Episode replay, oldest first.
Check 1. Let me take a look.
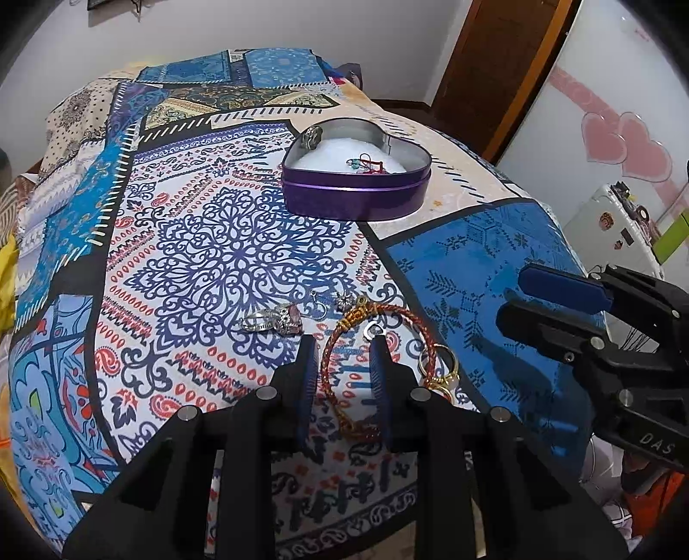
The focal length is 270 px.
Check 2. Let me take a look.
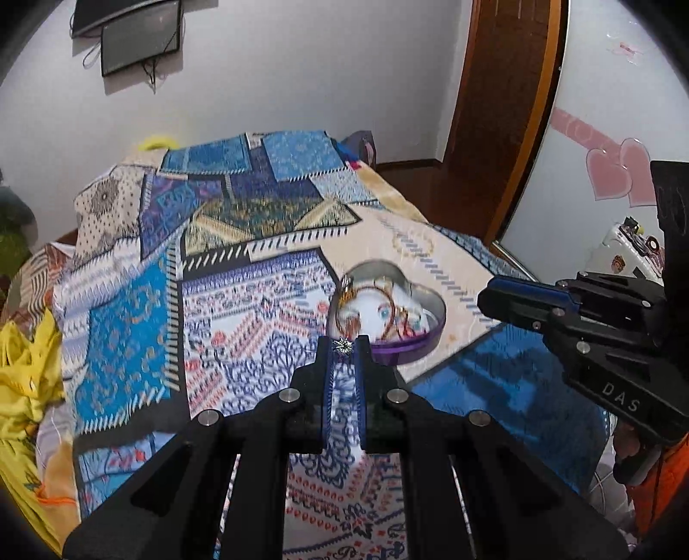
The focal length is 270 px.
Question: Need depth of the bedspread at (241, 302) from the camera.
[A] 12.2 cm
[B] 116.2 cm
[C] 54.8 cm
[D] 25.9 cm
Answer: [D]

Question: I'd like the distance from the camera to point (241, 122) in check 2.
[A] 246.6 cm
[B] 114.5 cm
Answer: [B]

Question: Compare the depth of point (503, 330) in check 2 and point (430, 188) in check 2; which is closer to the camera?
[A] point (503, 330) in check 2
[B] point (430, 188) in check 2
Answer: [A]

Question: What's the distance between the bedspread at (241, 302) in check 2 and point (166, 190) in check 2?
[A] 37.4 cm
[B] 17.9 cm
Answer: [A]

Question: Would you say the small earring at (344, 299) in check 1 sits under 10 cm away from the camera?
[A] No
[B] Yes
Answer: [A]

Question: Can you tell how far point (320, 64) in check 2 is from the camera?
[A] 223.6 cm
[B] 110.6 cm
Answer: [B]

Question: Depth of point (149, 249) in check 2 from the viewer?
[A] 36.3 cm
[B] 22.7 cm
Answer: [A]

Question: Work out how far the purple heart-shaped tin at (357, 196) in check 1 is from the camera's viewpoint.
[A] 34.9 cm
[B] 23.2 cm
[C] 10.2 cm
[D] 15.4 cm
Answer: [D]

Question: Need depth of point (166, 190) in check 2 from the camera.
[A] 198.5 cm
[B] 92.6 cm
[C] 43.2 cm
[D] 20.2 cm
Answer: [C]

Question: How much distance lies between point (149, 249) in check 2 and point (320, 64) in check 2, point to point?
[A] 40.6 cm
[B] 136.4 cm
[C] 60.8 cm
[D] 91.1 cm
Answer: [B]

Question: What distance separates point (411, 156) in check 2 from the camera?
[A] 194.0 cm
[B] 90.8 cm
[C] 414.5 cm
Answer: [A]

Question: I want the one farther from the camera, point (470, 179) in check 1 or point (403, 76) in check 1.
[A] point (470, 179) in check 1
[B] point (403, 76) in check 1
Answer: [B]

